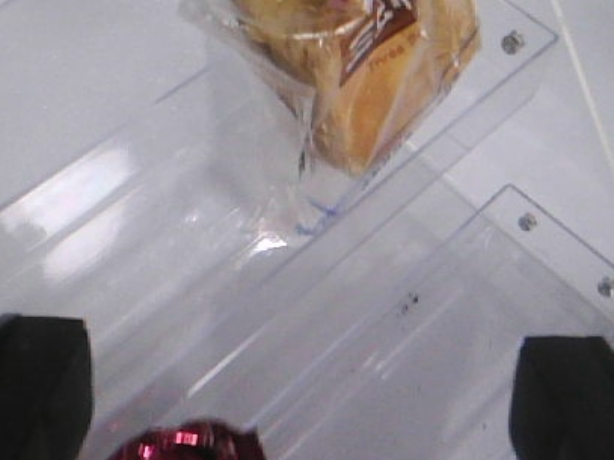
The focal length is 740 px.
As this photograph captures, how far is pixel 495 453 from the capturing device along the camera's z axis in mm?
319

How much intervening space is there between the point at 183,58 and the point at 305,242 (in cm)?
14.4

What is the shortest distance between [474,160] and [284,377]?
15.4cm

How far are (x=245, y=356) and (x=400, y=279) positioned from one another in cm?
8.3

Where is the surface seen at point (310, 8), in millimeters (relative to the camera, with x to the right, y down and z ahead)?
(1, -63, 209)

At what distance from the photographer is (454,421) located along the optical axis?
0.33 meters

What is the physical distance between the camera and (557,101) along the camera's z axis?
409mm

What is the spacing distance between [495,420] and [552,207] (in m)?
0.12

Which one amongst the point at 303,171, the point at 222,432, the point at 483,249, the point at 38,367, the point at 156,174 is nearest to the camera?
the point at 38,367

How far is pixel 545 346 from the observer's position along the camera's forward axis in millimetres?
105

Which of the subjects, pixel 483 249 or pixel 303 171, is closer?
pixel 303 171

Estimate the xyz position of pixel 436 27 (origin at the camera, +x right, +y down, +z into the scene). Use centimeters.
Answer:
(4.3, -6.6, 24.1)

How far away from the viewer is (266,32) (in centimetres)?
21.5

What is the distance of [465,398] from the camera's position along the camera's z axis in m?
0.33

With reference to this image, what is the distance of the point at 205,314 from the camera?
0.35m

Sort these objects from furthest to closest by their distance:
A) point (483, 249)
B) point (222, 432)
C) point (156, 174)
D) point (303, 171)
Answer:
point (156, 174), point (483, 249), point (303, 171), point (222, 432)

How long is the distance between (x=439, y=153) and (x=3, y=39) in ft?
0.88

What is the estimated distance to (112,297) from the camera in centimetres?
35.9

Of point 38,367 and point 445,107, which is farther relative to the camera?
point 445,107

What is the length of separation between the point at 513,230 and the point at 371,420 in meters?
0.12

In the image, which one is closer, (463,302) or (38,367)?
(38,367)

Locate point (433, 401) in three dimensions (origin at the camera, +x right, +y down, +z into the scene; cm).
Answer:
(5.6, 7.6, 33.0)

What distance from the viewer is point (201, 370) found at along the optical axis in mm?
340
